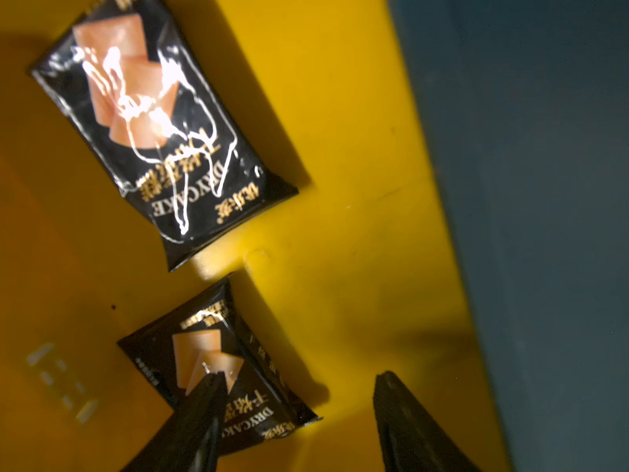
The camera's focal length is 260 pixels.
The spot at pixel x=366, y=349 has a depth from the camera of 12cm.
The spot at pixel x=240, y=423 has a depth from the camera of 11cm.
The spot at pixel x=424, y=424 has a depth from the camera of 7cm.
The spot at pixel x=235, y=70 has a depth from the camera of 9cm.
The spot at pixel x=67, y=385 has a depth from the camera of 8cm.
The spot at pixel x=396, y=401 has a depth from the camera of 8cm.
As far as I can tell, the spot at pixel x=54, y=88 is 7cm from the camera.
The vector from the spot at pixel x=366, y=349 to the spot at pixel x=424, y=424 has a length of 5cm.
